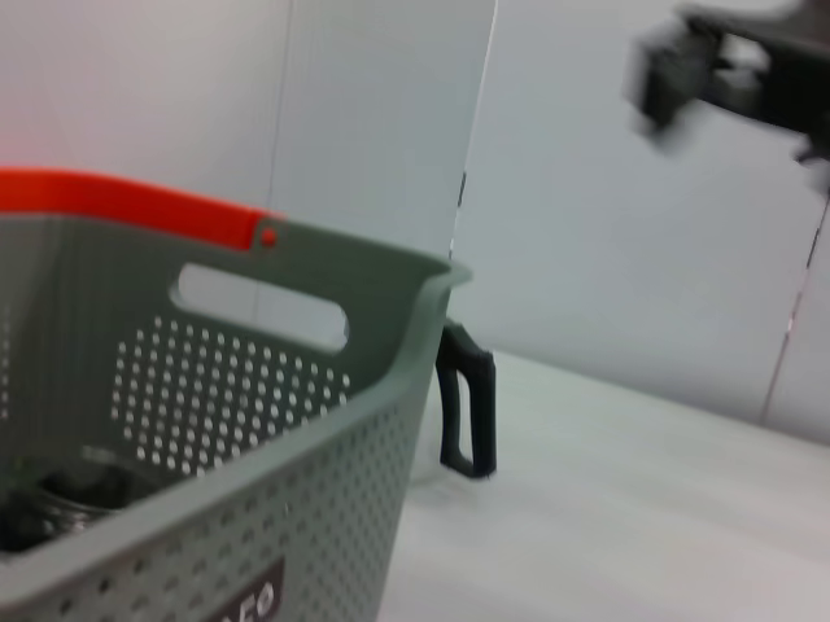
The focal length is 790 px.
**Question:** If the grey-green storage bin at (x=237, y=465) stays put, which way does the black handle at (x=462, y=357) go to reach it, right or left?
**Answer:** left

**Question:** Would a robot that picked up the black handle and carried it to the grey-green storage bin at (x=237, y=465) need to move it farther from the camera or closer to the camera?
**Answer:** closer

